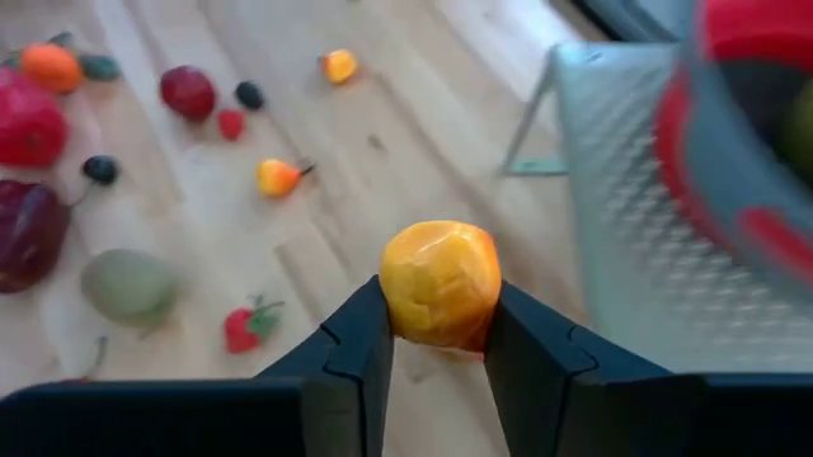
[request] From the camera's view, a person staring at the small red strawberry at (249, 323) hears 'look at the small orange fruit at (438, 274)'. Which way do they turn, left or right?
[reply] right
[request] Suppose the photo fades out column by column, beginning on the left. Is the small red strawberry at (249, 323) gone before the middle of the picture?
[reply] yes
